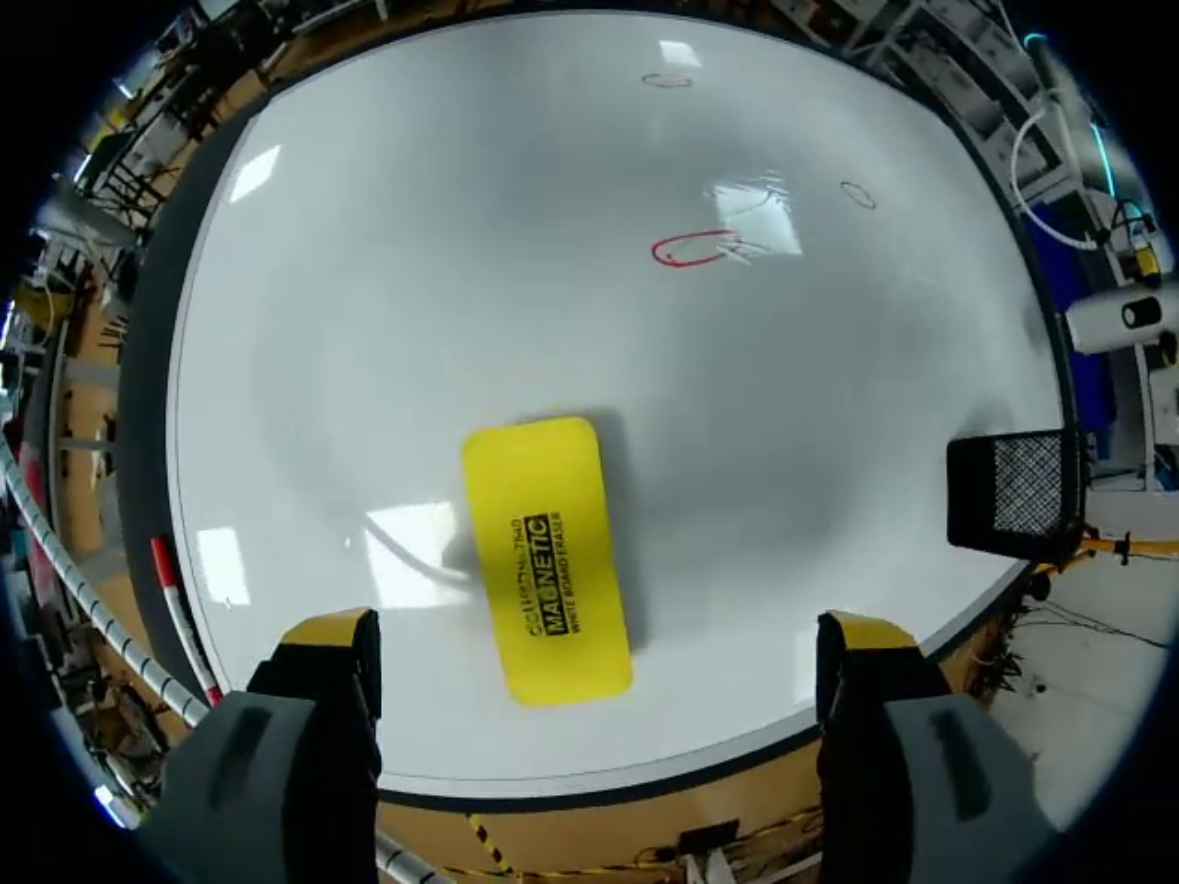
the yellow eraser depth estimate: 133 millimetres
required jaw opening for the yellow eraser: 46 millimetres
